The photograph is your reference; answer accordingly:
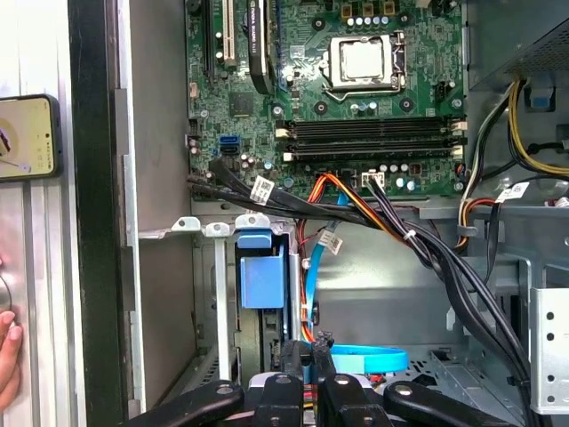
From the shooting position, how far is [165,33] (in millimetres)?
275

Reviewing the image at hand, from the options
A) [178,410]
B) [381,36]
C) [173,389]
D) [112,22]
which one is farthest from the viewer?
[381,36]

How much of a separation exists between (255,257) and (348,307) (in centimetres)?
18.4

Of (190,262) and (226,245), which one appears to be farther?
(190,262)

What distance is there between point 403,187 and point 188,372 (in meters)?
0.238

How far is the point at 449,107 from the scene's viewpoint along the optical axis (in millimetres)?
305

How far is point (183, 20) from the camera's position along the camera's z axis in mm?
319

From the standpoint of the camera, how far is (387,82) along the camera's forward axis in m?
0.304

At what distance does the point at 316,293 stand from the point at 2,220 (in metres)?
0.323

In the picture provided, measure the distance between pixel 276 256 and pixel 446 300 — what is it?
22.1 centimetres

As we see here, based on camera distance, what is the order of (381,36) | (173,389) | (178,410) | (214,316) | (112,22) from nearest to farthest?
(178,410) → (112,22) → (173,389) → (381,36) → (214,316)

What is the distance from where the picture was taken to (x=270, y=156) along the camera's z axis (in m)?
0.314

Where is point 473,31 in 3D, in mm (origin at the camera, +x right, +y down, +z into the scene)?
(166, -164, 307)

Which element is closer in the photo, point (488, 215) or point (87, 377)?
point (87, 377)

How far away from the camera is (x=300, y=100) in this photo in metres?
0.312

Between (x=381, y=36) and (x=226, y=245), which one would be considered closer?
(x=226, y=245)

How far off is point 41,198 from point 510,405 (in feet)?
1.446

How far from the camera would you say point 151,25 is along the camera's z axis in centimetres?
24.8

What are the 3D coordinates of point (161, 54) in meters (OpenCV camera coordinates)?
(-0.094, -0.123, 0.265)

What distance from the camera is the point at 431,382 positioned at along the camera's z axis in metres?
0.278

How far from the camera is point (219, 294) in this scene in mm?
182

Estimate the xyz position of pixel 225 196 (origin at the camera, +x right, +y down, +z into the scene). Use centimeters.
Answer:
(-4.4, -1.6, 26.4)

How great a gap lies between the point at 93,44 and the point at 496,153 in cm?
31.6
